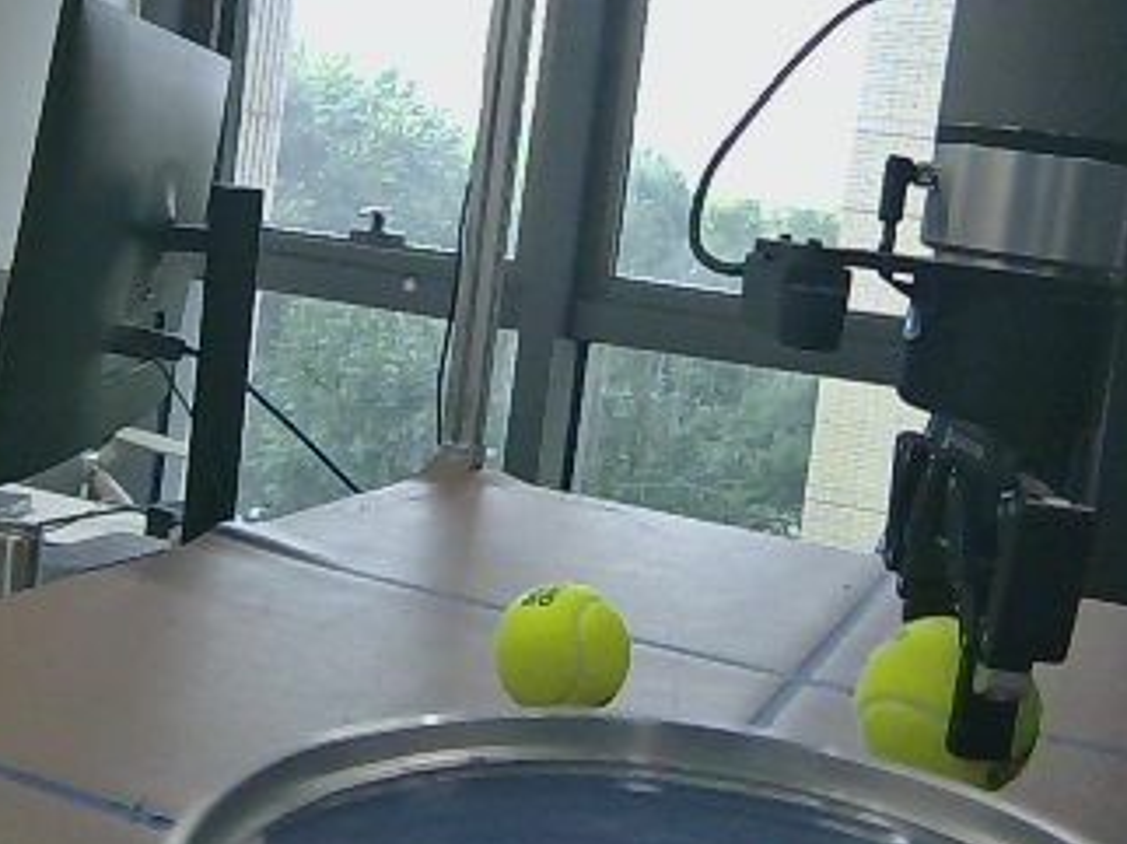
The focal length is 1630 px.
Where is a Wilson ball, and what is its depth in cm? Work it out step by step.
Location: (561, 642)
Edges: (495, 644), (628, 644)
Size in the image = 628 - 495 = 133 px
Actual size: about 6.4 cm
Depth = focal length * actual size / size in the image = 1630 * 6.4 / 133 = 78.4 cm
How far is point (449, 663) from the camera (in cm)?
86.6
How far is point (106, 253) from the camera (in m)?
1.154
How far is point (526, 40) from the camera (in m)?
1.411
